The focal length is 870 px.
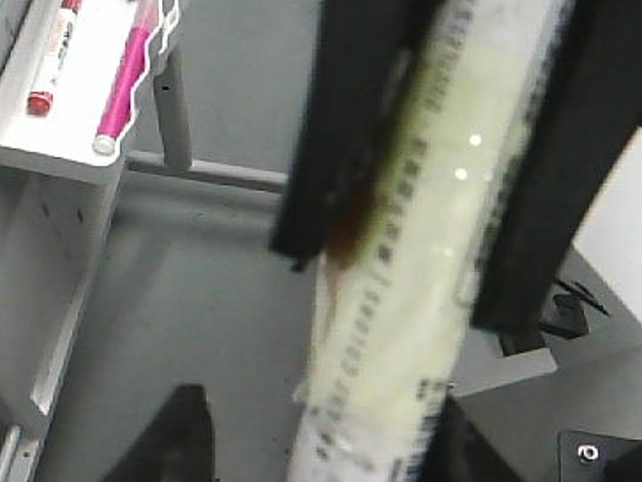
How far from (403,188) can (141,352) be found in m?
1.172

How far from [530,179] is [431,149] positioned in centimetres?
1.2

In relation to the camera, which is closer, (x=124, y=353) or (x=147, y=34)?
(x=147, y=34)

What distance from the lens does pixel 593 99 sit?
0.313ft

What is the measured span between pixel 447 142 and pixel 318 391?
3.1cm

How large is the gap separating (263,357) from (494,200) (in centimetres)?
116.8

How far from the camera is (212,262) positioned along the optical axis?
1.298 metres

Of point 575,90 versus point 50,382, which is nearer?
point 575,90

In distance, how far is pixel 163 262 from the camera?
4.233ft

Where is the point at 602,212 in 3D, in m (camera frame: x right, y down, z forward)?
(0.190, -0.019, 0.589)

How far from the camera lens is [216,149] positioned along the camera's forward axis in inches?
53.53

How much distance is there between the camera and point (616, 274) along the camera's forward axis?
1.873 feet

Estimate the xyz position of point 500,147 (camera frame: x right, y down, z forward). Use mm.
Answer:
(20, -10, 95)

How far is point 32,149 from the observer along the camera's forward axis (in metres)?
0.531

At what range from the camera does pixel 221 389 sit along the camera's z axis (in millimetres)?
1221

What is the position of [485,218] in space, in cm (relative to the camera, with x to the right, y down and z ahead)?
(1.8, -0.3, 9.7)

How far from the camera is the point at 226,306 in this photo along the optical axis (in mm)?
1272

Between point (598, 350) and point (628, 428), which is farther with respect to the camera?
point (598, 350)

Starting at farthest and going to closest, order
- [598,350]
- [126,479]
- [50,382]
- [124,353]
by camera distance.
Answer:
1. [124,353]
2. [50,382]
3. [598,350]
4. [126,479]

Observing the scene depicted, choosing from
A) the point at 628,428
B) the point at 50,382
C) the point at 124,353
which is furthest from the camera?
the point at 124,353

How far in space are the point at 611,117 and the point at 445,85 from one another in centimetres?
1.9

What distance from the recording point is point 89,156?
53.7cm
